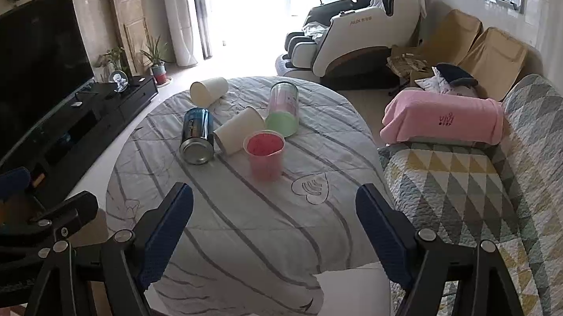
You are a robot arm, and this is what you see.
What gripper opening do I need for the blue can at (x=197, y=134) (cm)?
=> Probably around 6.0cm.
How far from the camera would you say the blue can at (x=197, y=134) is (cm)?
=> 41.9cm from the camera.
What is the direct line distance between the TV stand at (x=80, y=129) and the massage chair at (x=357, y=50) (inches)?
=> ~88.3in
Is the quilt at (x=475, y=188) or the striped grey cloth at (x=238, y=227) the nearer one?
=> Should be the striped grey cloth.
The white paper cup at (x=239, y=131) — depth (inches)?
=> Depth: 17.4in.
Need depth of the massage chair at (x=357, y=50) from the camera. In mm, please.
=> Maybe 1836mm.
